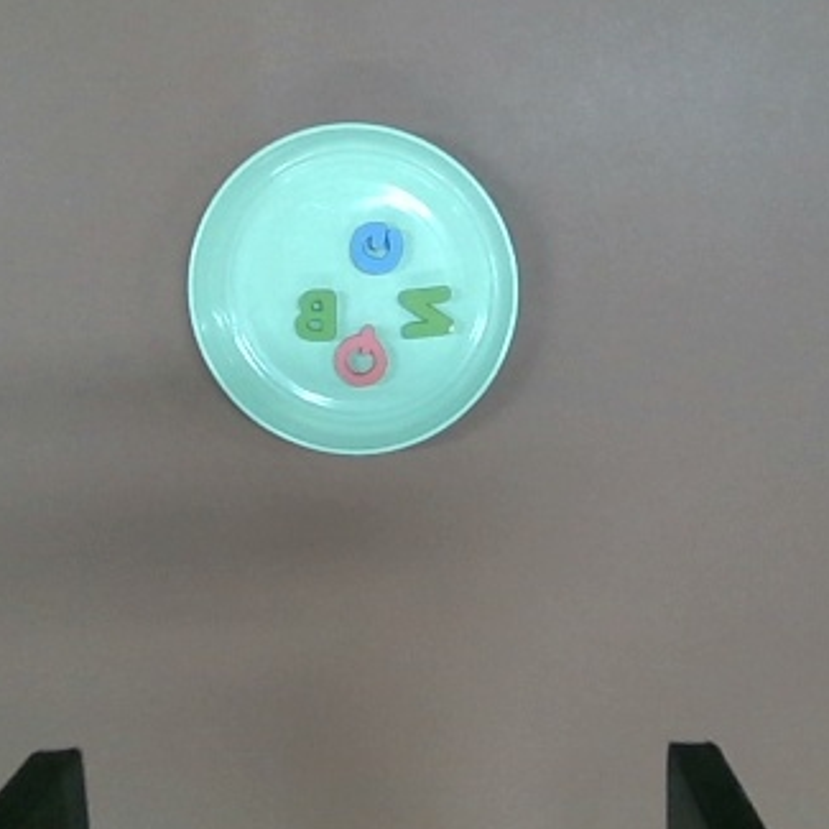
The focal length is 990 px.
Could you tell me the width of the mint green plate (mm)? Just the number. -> 197
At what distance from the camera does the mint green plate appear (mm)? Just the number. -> 610
